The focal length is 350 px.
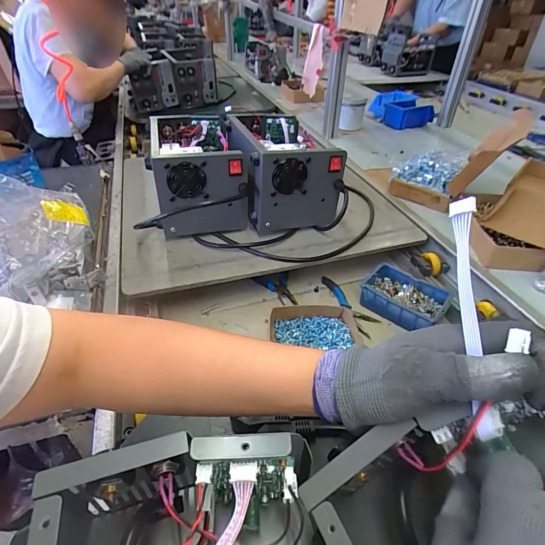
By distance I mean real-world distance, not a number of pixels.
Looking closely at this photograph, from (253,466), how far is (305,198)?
1.712 feet

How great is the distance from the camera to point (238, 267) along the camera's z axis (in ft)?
2.074

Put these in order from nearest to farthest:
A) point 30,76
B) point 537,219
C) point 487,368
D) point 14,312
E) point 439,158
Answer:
point 487,368 → point 14,312 → point 537,219 → point 439,158 → point 30,76

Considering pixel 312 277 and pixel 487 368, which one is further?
pixel 312 277

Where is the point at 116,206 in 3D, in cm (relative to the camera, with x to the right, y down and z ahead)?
(-34.9, -14.8, 77.3)

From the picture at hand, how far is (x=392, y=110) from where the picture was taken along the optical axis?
1.246m

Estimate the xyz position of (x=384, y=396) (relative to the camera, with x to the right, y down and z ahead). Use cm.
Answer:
(6.9, 7.6, 21.2)

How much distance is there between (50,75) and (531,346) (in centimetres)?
129.3

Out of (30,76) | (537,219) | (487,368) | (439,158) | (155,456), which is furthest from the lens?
(30,76)

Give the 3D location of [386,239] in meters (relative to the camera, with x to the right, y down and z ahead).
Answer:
(0.237, -0.069, 0.718)

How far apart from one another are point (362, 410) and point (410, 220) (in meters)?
0.613

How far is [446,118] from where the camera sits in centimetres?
126.2

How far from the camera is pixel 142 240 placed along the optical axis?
2.226 ft

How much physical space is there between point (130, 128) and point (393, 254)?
989 mm

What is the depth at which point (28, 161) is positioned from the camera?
2.431 ft

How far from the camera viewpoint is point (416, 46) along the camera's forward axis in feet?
6.853

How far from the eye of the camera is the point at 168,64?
121.0cm

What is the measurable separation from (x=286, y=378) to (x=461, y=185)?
707 millimetres

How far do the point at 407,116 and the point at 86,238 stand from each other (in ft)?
3.581

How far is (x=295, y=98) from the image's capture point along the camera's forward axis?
58.01 inches

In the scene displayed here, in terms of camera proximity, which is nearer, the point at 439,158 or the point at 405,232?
the point at 405,232

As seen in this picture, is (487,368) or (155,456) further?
(155,456)

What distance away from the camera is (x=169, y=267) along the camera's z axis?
62.5 centimetres
